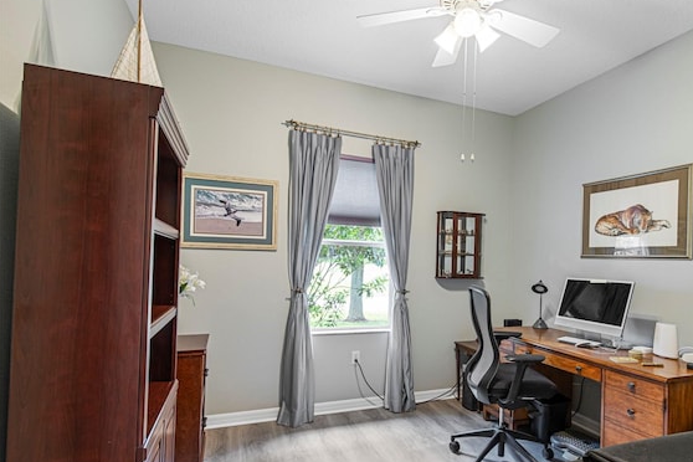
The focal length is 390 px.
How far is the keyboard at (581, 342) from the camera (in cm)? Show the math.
Edges: (557, 338), (599, 346)
Physical size: about 30.5 cm
Apparent size = sqrt((599 - 557)^2 + (346 - 338)^2) = 43 px
Depth = focal length * physical size / apparent size = 390 * 30.5 / 43 = 276.6 cm
